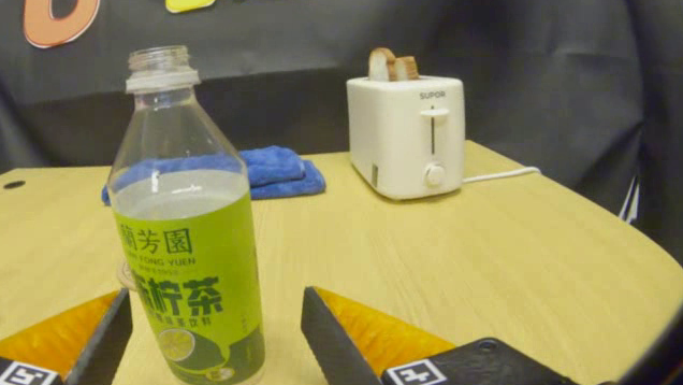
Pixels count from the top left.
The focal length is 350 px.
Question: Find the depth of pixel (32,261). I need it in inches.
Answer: 10.2 inches.

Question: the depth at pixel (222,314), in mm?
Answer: 137 millimetres.

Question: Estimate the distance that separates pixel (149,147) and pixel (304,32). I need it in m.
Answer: 0.555 metres.

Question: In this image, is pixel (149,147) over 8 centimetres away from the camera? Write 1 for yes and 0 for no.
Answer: 1

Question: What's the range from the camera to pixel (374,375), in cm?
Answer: 9.0 centimetres.

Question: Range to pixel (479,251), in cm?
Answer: 32.4 centimetres.

